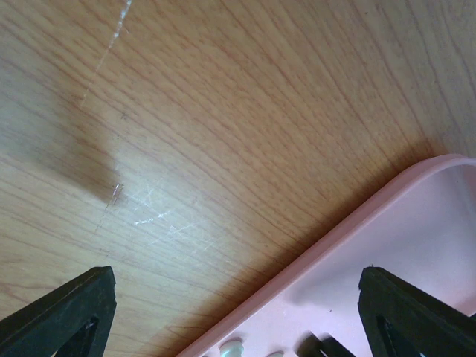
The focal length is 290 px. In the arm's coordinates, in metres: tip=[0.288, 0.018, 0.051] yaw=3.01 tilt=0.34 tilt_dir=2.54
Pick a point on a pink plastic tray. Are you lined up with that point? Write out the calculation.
Pink plastic tray: pixel (413, 230)
Going straight down, the gripper lands at: (210, 211)
Error right in the picture ~ 0.126 m
Error up in the picture ~ -0.043 m
Picture right, in the arm's axes = (cos(yaw), sin(yaw)) = (cos(3.01), sin(3.01)) = (-0.991, 0.131)
Picture up, in the arm's axes = (-sin(yaw), cos(yaw)) = (-0.131, -0.991)
Move = error right * picture right + error up * picture up = 0.126 * (-0.991, 0.131) + (-0.043) * (-0.131, -0.991) = (-0.119, 0.059) m
Target = tip + move = (0.288, 0.018) + (-0.119, 0.059) = (0.169, 0.077) m
Length of the move = sqrt((-0.119)**2 + 0.059**2) = 0.133 m
Lined up (within 0.02 m)? 0.133 >= 0.02, so no
